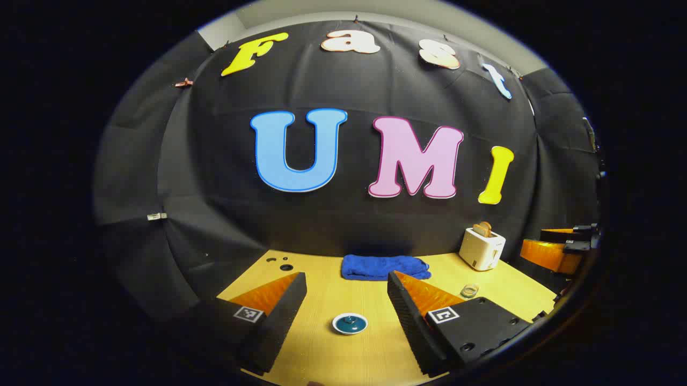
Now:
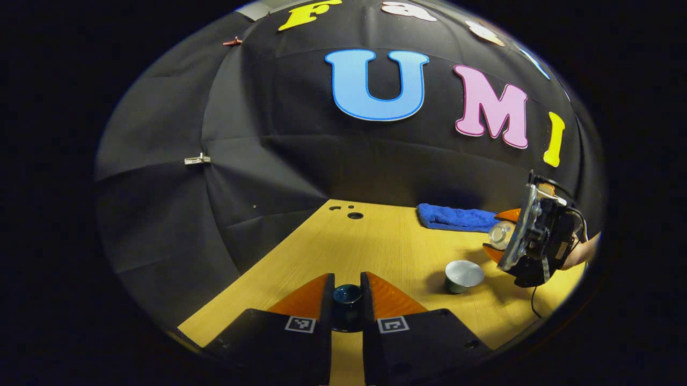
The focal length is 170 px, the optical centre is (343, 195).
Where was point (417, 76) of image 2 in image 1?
[331, 141]
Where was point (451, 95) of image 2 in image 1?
[367, 156]
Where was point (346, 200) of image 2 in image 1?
[283, 251]
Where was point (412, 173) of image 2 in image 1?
[331, 231]
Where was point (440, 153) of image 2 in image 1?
[355, 213]
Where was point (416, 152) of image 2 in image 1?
[332, 214]
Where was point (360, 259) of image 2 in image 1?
hidden
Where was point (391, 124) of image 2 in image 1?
[307, 193]
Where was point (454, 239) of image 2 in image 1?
[366, 289]
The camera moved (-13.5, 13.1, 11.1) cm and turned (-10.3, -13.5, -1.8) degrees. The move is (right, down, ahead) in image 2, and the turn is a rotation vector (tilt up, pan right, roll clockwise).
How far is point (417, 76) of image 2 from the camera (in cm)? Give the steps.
In image 1: (331, 141)
Lens distortion: too large to triangulate
Estimated depth ≈ 36.9 cm
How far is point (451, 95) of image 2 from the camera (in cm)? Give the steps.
In image 1: (367, 156)
Lens distortion: too large to triangulate
Estimated depth ≈ 37.2 cm
